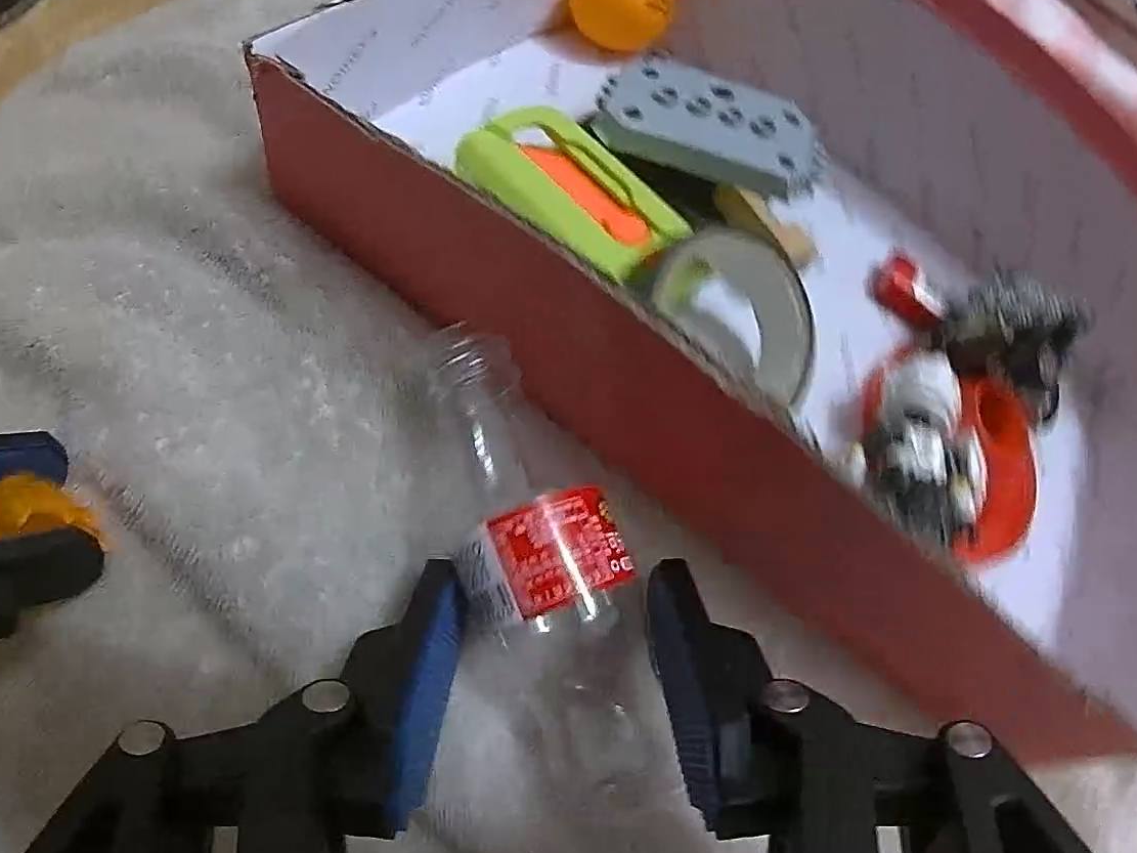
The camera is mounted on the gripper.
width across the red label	0.8 inches
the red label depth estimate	4.0 inches
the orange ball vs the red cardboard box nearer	the red cardboard box
